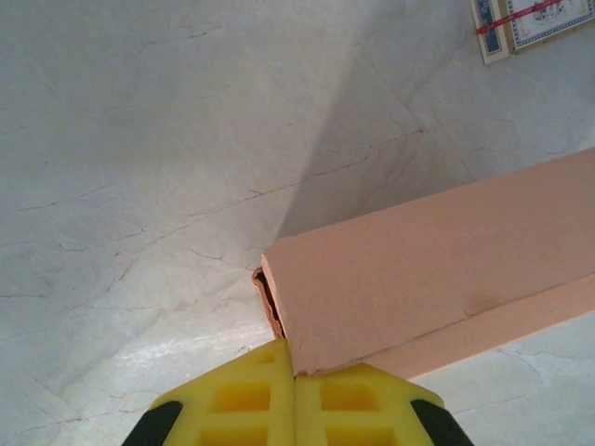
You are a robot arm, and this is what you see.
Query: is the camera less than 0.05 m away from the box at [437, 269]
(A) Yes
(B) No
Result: B
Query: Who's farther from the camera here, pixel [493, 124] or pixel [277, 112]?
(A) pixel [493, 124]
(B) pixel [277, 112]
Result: A
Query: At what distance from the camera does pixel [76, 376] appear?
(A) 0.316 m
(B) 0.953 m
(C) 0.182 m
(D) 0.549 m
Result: C
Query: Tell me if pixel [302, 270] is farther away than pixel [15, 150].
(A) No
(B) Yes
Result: A
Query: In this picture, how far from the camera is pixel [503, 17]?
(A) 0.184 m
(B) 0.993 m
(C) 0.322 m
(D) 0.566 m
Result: A
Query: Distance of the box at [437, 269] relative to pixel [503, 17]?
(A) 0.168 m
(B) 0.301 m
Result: A
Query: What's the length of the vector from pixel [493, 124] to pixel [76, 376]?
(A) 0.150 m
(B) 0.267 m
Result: B
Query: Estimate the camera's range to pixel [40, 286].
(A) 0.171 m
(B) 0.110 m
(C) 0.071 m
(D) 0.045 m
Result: A
